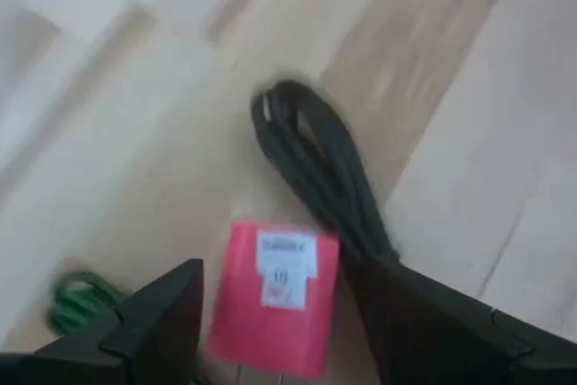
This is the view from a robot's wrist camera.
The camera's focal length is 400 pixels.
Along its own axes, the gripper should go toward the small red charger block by 0.5 centimeters to the left and 0.7 centimeters down.
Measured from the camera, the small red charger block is 10.7 centimeters away.
